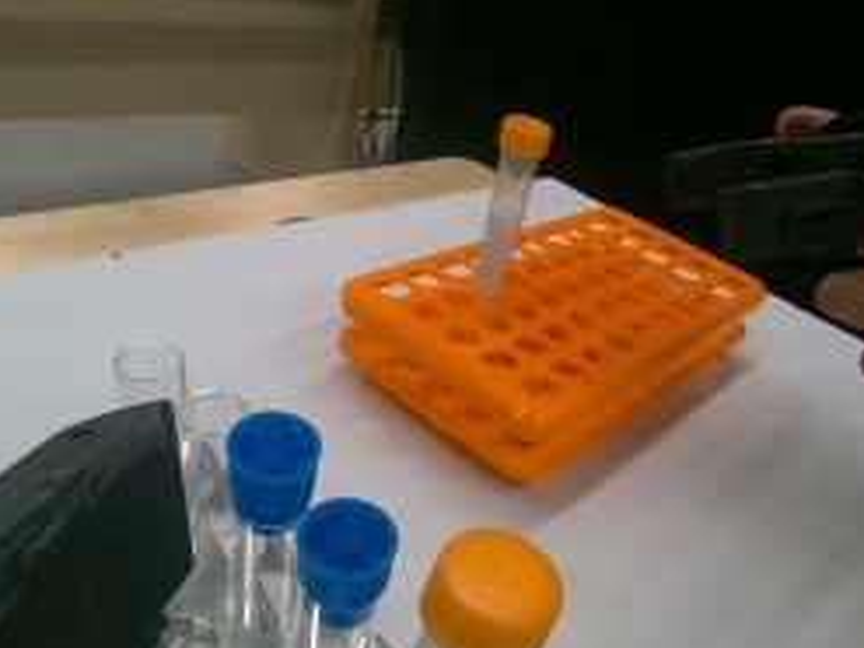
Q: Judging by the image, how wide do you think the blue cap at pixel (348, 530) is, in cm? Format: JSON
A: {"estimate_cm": 1.5}
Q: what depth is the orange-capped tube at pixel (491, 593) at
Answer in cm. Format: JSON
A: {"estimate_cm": 11.4}
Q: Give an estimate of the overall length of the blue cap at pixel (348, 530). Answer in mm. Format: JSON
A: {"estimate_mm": 21}
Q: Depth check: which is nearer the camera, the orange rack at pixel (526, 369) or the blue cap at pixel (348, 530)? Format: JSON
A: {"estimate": "blue cap"}
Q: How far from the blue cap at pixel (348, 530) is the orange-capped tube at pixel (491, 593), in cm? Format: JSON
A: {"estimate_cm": 2.8}
